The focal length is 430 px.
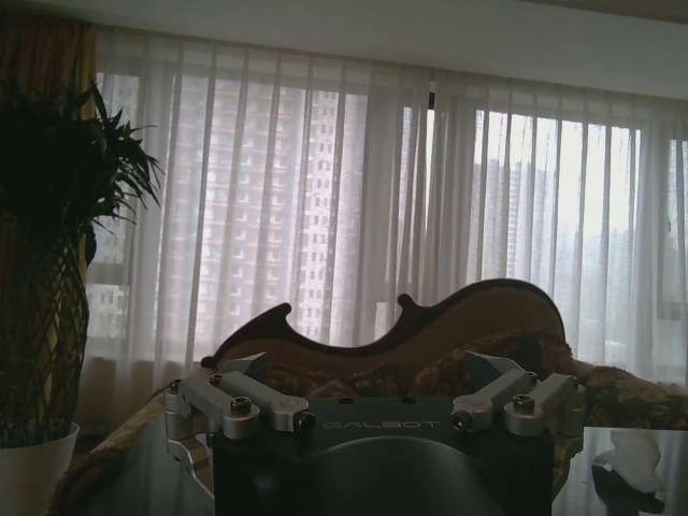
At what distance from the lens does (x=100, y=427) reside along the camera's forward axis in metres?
2.395

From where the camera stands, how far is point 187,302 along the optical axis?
7.940 ft

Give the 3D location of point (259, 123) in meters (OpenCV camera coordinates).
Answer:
(-0.512, -0.822, 2.493)

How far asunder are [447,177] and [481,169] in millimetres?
229

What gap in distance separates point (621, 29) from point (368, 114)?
1.306 metres

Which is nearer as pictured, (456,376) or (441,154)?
(456,376)

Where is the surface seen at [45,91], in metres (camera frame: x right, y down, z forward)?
(-1.530, -0.868, 2.137)

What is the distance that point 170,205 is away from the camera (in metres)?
2.426

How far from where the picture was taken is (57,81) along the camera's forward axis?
221.2cm

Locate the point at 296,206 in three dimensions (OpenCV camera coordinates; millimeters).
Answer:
(-297, -329, 2505)

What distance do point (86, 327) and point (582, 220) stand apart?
2.841 metres

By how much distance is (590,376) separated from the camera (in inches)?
66.48

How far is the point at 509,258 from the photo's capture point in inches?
105.42

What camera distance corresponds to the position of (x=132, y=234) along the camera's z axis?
241.9cm

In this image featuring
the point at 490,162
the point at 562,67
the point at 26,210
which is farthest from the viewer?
the point at 490,162

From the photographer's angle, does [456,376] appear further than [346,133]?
No

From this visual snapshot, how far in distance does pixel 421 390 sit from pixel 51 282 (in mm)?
1538

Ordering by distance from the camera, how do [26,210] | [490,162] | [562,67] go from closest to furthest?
1. [26,210]
2. [562,67]
3. [490,162]

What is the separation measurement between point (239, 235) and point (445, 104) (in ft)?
4.969

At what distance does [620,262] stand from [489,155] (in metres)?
1.117

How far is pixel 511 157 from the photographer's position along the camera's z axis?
2.704 metres

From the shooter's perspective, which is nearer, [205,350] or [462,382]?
[462,382]

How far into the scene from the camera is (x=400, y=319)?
1.989 m
